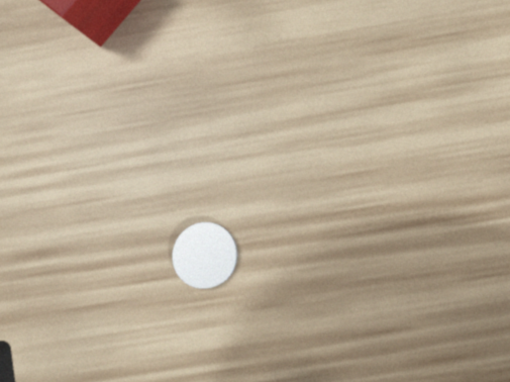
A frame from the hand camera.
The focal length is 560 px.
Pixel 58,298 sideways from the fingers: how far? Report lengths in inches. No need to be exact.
The left/right gap between the gripper fingers and pixel 58,298 measures 3in left.
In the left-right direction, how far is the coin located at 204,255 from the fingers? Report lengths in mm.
With respect to the gripper tips, the lateral displacement of the coin located at 204,255 is 38mm left.
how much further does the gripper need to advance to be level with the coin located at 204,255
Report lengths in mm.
The approach depth from the fingertips to the coin located at 204,255 is about 84mm.
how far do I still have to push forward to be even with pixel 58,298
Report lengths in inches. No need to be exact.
Looking down the gripper's axis, the fingertips are behind pixel 58,298 by 3in.
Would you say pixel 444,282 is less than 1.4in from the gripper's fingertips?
No.
